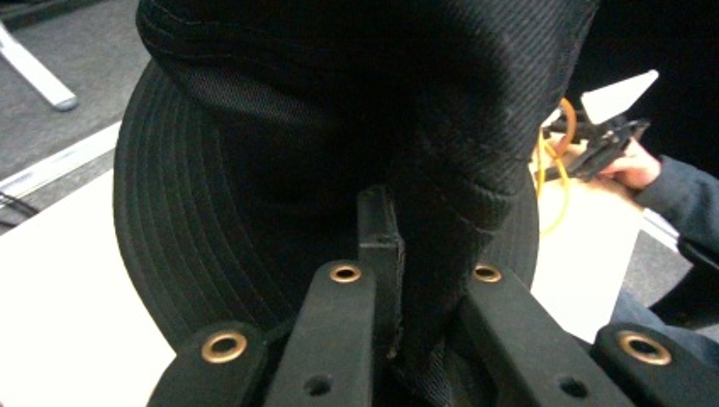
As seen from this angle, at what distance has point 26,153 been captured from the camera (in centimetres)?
106.7

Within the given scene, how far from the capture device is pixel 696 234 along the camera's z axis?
20.68 inches

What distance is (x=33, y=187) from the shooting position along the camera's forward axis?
101.2cm

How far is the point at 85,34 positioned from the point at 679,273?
2287 mm

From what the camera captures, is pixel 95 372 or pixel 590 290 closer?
pixel 95 372

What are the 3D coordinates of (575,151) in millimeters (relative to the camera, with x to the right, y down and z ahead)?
(329, -77, 550)

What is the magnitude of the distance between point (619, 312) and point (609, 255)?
8.3 cm

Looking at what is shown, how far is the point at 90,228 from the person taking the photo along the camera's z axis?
42.3cm

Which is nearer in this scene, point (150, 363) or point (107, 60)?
point (150, 363)

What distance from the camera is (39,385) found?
33.6 centimetres

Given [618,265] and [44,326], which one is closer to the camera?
[44,326]

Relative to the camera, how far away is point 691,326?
575 millimetres

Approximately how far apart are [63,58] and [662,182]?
174.1 centimetres

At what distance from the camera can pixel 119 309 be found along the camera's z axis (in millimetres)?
382

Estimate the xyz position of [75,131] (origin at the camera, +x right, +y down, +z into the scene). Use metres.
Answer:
(-0.877, -0.222, 1.131)

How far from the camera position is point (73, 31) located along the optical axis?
4.517ft

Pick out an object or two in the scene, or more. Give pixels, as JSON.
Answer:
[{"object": "hat", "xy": [339, 153]}]

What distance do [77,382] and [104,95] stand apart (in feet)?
3.893
